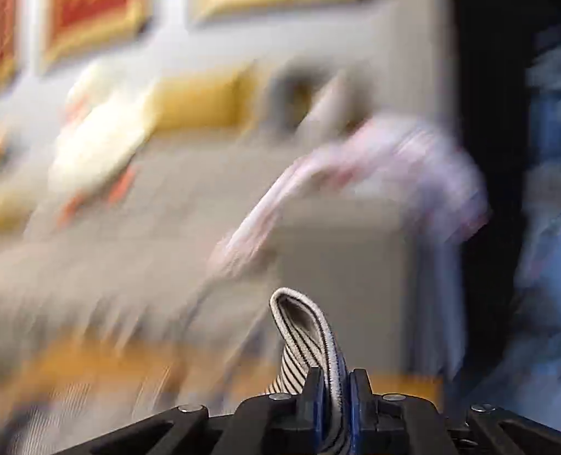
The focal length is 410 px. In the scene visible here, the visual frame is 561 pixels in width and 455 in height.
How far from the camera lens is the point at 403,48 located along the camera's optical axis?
39.16 inches

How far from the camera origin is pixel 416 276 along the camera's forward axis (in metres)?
0.697

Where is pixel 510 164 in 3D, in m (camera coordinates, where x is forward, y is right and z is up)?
(1.004, 0.629, 0.195)

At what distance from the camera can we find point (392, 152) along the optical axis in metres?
0.767

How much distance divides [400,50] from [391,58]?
331 mm

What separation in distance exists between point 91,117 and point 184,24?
543mm

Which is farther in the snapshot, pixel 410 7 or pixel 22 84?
pixel 22 84

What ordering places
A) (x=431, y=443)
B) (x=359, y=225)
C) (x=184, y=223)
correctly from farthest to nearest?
(x=184, y=223)
(x=359, y=225)
(x=431, y=443)

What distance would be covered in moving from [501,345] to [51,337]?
1.364 metres

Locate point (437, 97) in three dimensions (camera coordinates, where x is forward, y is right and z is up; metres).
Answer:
(0.942, 0.380, 0.337)

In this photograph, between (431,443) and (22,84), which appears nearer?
(431,443)

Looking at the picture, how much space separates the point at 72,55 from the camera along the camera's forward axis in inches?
65.30

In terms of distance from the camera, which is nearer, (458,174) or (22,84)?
(458,174)

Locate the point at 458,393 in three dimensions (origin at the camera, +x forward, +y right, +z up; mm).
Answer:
(1097, 542, -505)

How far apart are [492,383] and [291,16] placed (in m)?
1.451

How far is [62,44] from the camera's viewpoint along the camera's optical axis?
5.405 ft

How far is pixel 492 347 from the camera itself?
3.872ft

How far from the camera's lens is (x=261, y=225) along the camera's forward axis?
948 mm

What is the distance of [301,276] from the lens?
70.3 centimetres

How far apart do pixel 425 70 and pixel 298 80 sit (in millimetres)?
452

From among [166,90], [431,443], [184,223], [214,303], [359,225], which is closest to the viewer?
[431,443]

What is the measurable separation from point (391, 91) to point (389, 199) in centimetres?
79.8

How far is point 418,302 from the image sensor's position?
735 millimetres
